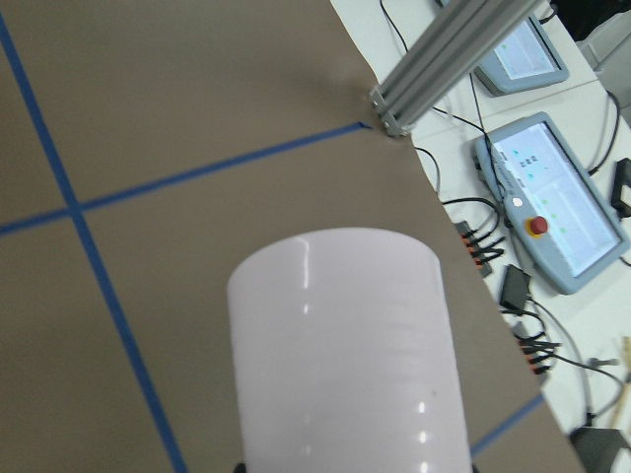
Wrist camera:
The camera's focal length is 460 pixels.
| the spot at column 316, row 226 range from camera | 0.508m |
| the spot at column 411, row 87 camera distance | 0.528m |
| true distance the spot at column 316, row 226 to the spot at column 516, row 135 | 0.489m |
